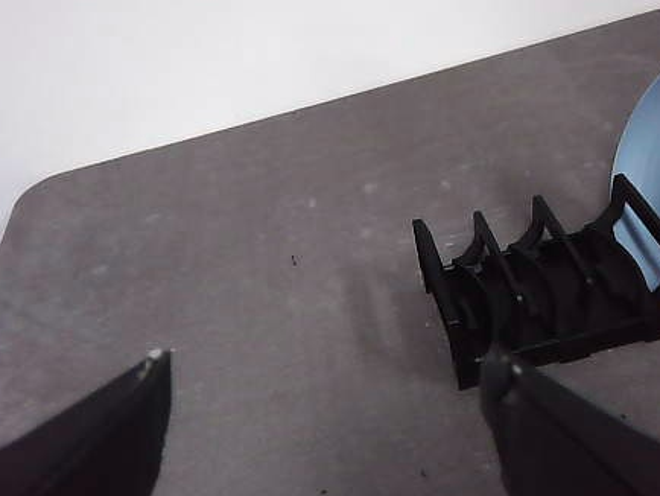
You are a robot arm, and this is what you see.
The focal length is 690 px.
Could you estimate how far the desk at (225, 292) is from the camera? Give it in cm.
Roughly 67.8 cm.
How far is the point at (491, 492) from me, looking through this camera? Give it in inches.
Roughly 18.8 in.
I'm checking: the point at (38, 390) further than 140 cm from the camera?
No.
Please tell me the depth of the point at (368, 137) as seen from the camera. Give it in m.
Roughly 0.816 m.
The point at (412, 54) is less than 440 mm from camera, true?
No.
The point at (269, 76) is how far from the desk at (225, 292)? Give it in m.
Roughly 0.323 m.
